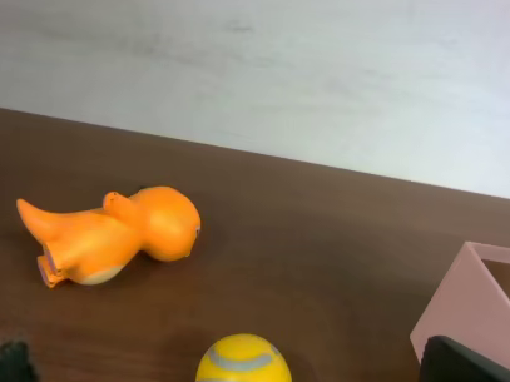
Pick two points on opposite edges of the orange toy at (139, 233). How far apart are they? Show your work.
Actual size: about 13.0 cm
Edges: (40, 243), (199, 228)
Size in pixels = sqrt((199 - 40)^2 + (243 - 228)^2) = 160 px
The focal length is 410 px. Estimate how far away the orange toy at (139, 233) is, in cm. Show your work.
Distance = focal length * actual size / size in pixels = 410 * 13.0 / 160 = 33.3 cm
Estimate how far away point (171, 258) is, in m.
0.36
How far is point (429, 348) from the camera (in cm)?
9.3
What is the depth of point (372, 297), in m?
0.38
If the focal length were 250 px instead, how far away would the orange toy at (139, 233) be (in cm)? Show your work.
Distance = focal length * actual size / size in pixels = 250 * 13.0 / 160 = 20.3 cm
